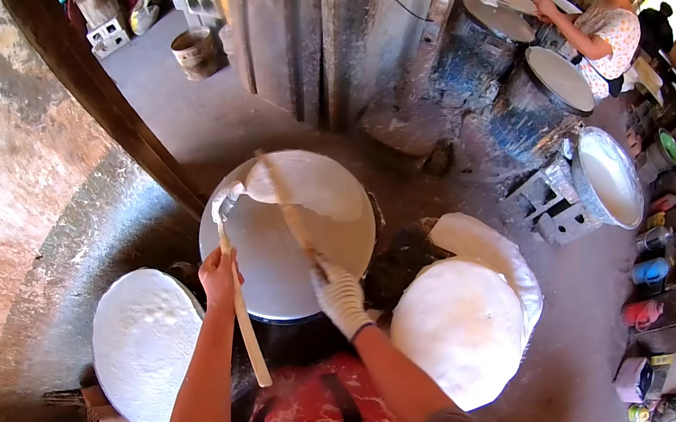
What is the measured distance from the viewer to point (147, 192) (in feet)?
2.169

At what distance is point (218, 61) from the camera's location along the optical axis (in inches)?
74.26

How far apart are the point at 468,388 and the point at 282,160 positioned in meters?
0.697

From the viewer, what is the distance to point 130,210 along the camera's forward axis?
0.641 metres

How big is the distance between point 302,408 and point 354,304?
0.211m

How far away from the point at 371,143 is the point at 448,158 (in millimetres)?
431

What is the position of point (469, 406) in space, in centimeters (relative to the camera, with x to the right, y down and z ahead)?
(35.4, 51.2, 61.7)

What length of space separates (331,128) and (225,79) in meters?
0.956

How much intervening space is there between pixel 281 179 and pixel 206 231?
20.3cm

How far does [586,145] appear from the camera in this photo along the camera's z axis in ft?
3.669

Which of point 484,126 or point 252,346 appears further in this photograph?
point 484,126

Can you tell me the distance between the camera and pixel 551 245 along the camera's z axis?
4.833 feet

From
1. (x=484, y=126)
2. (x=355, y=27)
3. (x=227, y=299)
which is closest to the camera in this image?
(x=227, y=299)

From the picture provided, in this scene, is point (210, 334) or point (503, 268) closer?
point (210, 334)

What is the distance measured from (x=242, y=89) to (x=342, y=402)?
1.982 meters

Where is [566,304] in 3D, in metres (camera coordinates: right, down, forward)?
(1.336, 0.501, 1.310)

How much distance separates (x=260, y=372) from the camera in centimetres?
37.0

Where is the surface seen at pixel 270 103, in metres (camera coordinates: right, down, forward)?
(-0.419, -0.681, 1.775)

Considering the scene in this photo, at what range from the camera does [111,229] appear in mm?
609

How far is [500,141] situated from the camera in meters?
1.294

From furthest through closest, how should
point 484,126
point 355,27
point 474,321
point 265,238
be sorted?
point 484,126, point 355,27, point 474,321, point 265,238

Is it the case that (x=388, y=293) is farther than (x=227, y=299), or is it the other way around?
(x=388, y=293)

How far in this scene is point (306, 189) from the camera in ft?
2.117
